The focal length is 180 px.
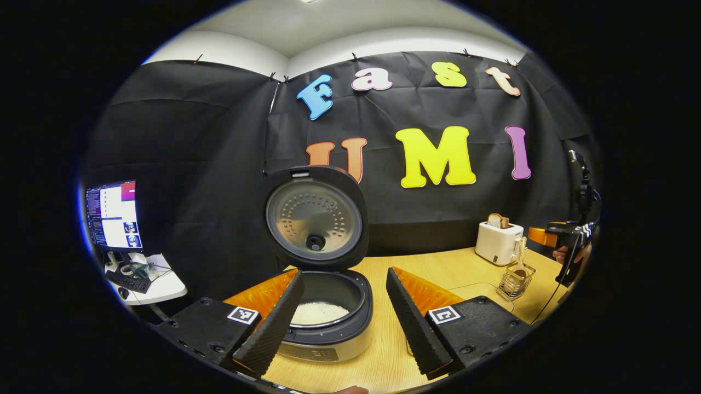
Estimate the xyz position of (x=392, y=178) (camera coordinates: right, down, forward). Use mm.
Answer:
(180, -99, 712)

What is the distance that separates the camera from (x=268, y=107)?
0.895 m

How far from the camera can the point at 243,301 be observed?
0.249ft

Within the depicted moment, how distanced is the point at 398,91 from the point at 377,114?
190mm

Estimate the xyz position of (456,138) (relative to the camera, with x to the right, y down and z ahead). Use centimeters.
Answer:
(45.3, -29.2, 59.6)

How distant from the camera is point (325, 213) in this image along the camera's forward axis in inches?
12.20

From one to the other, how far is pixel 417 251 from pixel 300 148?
0.813 metres

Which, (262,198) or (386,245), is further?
(386,245)

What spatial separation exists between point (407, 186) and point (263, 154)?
801mm

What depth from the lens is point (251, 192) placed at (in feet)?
2.710

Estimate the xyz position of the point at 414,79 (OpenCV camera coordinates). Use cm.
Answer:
(32.5, -68.4, 63.0)

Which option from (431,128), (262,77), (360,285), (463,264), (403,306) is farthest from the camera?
(262,77)

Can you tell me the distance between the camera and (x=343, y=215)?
30.6 centimetres

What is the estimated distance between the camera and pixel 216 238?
0.649 m

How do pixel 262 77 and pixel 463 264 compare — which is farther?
pixel 262 77

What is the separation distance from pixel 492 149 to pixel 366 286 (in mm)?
774

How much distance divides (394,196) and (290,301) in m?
0.662

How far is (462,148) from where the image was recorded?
1.939 feet

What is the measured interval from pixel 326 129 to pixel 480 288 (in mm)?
989

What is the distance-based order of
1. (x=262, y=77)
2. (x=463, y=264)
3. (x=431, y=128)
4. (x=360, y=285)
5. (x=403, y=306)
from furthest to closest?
(x=262, y=77)
(x=431, y=128)
(x=463, y=264)
(x=360, y=285)
(x=403, y=306)

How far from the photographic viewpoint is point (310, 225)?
32.1 centimetres

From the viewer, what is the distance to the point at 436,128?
2.051ft

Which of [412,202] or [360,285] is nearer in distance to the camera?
[360,285]
